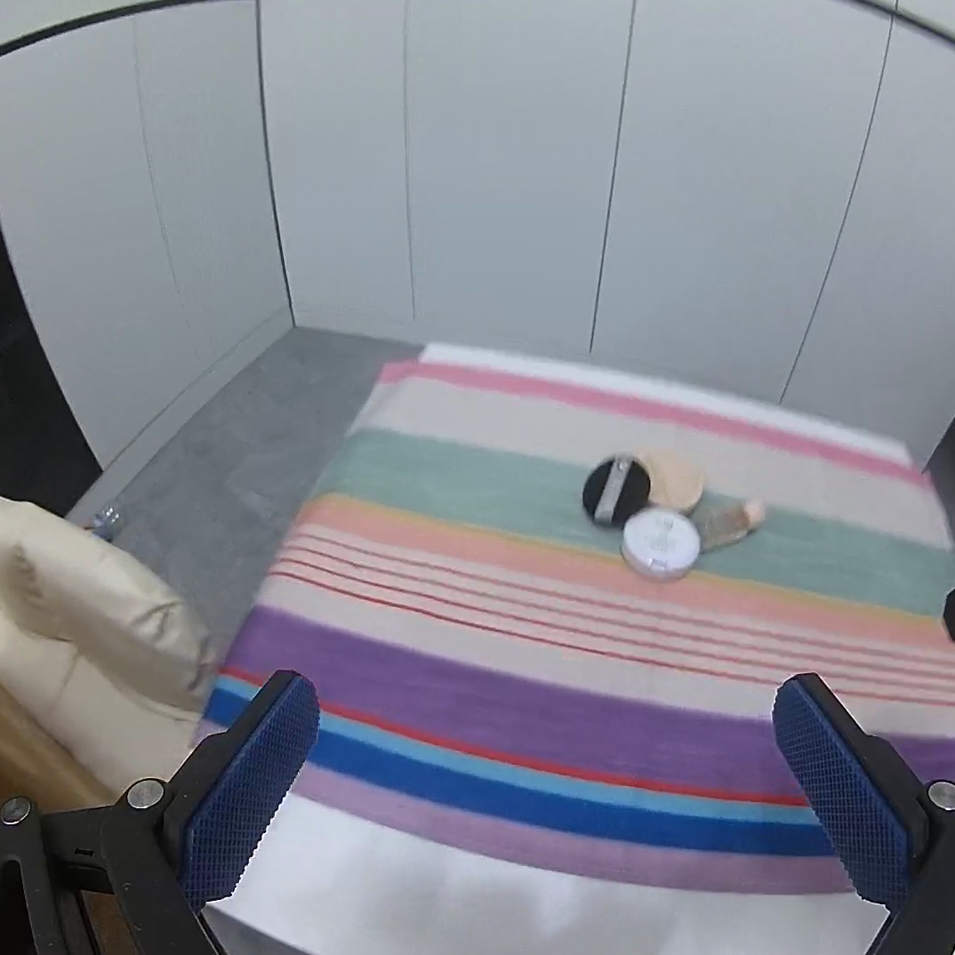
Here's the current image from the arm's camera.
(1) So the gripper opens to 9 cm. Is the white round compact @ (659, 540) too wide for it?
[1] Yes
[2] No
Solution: 2
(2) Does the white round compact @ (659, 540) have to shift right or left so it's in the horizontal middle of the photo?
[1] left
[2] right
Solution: 1
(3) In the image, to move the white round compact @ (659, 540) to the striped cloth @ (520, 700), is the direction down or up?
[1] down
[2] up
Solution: 1
